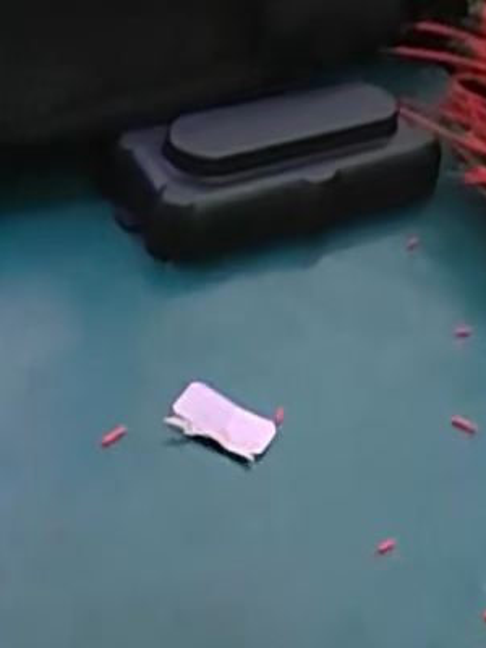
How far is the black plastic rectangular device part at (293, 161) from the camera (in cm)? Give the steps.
Edges: (116, 219), (438, 138)
Actual size ~ 10.5 cm
Apparent size = sqrt((438 - 116)**2 + (219 - 138)**2) = 332 px
Focal length ~ 1130 px
Distance = focal length * actual size / apparent size = 1130 * 10.5 / 332 = 35.7 cm
